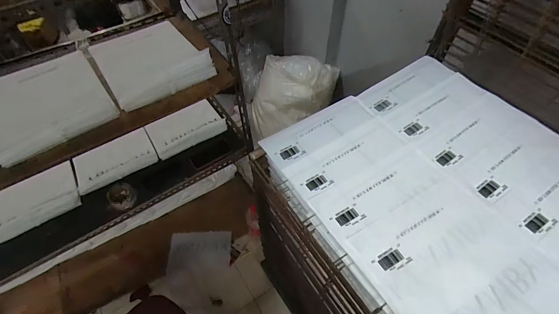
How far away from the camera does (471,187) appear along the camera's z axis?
2.132 ft

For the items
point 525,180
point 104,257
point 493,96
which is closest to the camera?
point 525,180

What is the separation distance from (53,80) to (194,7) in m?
0.624

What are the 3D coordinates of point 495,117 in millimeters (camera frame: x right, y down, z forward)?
(530, -98, 755)

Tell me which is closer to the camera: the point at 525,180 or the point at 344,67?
the point at 525,180

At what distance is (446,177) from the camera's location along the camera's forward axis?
666 millimetres

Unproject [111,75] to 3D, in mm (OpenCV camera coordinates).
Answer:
(-543, -265, 954)

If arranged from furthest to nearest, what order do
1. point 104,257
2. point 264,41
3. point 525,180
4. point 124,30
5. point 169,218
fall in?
point 264,41, point 169,218, point 104,257, point 124,30, point 525,180

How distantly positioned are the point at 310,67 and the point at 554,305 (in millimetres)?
1115

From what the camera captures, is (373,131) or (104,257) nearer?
(373,131)

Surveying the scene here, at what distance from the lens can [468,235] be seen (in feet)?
1.917

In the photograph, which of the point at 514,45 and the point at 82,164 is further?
the point at 82,164

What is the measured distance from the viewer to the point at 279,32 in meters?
1.734

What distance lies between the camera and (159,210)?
142.7cm

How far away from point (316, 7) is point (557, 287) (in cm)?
141.3

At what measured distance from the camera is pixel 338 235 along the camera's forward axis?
1.945ft

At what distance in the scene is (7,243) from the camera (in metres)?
1.000

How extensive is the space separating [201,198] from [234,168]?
0.778 ft

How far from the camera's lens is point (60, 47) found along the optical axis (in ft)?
3.711

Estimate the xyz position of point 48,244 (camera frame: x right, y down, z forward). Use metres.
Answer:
(-0.841, 0.317, 1.059)

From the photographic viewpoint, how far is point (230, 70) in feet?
3.219

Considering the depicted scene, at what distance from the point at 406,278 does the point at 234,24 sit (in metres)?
1.270

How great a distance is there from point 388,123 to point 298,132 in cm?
22.9
